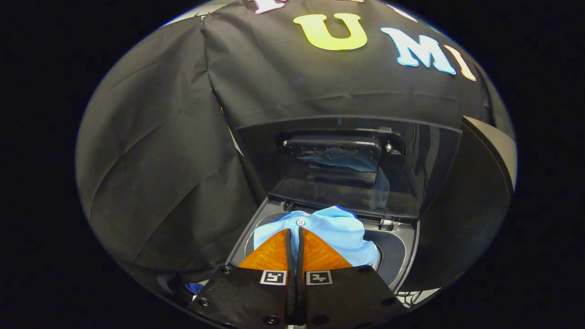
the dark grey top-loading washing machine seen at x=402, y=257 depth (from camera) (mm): 162
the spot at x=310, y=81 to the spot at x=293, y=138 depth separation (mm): 335
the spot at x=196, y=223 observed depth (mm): 526
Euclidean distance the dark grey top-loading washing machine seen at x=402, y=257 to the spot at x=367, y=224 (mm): 123
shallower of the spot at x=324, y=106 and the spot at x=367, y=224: spot at x=367, y=224
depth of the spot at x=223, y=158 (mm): 631
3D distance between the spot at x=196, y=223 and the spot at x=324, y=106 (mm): 853
